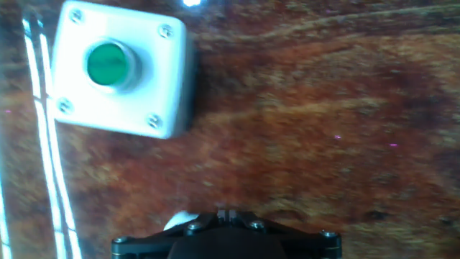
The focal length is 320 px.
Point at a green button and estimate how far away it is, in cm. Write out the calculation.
Position in the image: (108, 60)
Edge pixels: (107, 43), (107, 85)
Size in the image = 85 - 43 = 42 px
Real size ≈ 2.3 cm
Distance = focal length × real size / size in the image = 320 × 2.3 / 42 = 17.5 cm
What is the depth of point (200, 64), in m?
0.263
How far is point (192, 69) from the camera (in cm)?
23.8
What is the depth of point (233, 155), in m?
0.263
